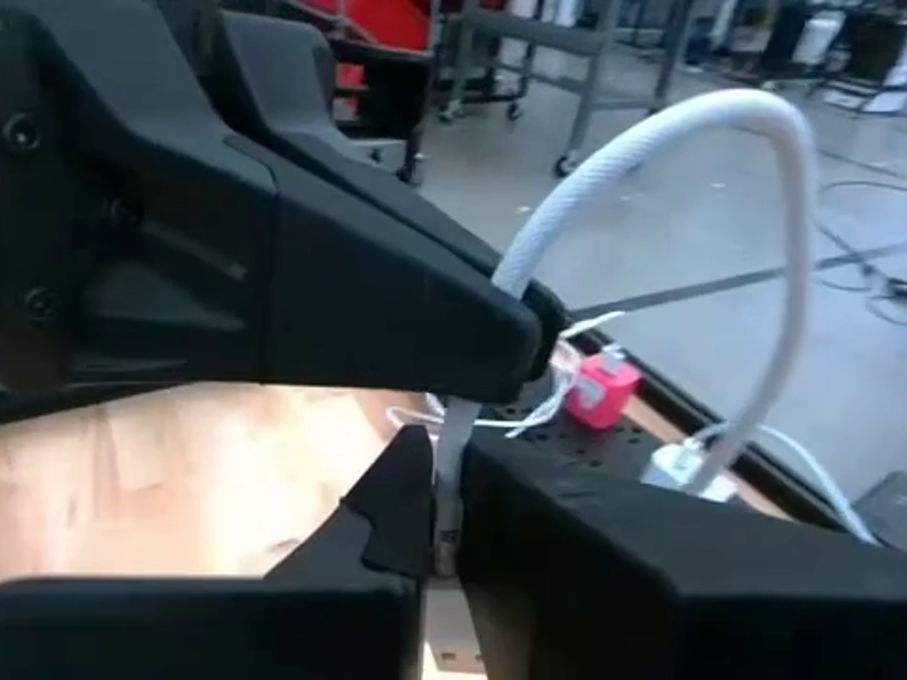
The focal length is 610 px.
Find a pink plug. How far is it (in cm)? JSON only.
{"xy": [609, 378], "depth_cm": 42.0}
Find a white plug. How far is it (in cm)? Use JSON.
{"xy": [677, 459], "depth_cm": 34.7}
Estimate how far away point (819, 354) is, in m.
2.071
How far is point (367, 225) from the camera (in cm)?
8.5
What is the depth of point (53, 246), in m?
0.096
